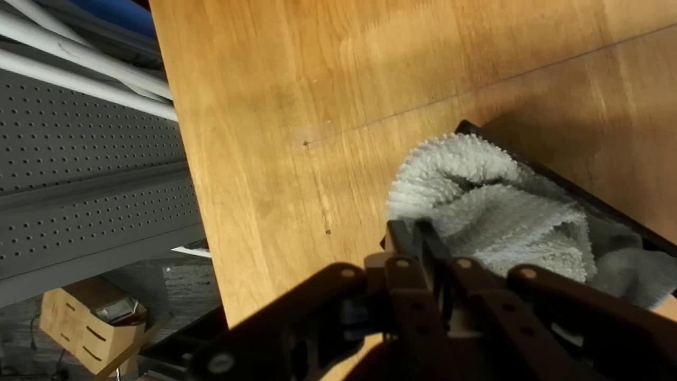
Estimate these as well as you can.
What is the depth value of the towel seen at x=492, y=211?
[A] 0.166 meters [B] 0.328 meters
[A] 0.166 meters
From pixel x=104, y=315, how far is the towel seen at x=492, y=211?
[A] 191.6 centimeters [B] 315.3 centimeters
[A] 191.6 centimeters
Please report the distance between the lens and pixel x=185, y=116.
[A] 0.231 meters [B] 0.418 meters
[B] 0.418 meters
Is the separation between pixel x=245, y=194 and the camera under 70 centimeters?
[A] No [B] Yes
[B] Yes
